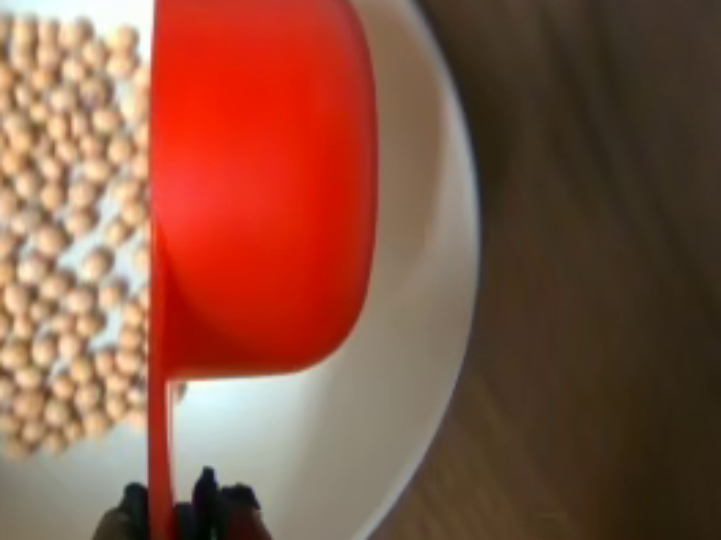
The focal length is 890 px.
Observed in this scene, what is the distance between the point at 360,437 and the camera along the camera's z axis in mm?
195

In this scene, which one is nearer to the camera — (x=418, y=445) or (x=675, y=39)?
(x=418, y=445)

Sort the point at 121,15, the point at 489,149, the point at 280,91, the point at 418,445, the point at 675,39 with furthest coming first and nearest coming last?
the point at 675,39 → the point at 489,149 → the point at 121,15 → the point at 418,445 → the point at 280,91

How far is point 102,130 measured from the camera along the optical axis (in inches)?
8.41

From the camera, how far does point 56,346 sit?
8.40 inches

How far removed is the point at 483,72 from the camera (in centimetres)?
30.1

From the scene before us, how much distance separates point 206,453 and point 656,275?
18.1 centimetres

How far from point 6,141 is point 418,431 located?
117 millimetres

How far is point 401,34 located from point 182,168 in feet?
0.287

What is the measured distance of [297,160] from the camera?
106 mm

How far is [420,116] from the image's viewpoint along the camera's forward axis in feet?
0.603

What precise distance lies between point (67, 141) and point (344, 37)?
4.63 inches

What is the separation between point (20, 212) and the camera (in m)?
0.208

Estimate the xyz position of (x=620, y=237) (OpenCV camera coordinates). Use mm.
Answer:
(84, -11, 325)

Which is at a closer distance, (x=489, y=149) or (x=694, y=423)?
(x=489, y=149)

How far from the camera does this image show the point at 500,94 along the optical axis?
0.996 feet

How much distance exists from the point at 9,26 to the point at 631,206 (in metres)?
0.215

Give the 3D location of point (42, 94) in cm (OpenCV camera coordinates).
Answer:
(-7.7, -4.3, 20.8)

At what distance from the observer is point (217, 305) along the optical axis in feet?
0.346

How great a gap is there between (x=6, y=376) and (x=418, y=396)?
10.1 cm

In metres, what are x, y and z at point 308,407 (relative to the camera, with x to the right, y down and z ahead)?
(-0.013, 0.032, 0.212)

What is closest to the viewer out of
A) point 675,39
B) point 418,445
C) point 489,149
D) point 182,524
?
point 182,524
